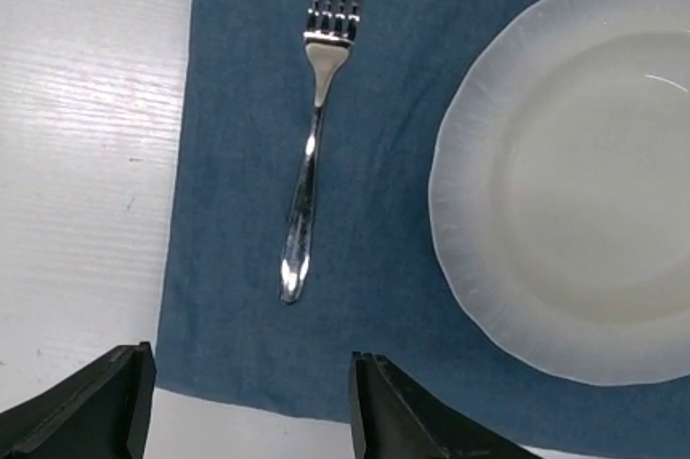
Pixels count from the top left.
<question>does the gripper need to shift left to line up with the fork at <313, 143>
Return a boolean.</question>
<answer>False</answer>
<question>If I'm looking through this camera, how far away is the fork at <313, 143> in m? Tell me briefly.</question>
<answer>I'd estimate 0.344 m.</answer>
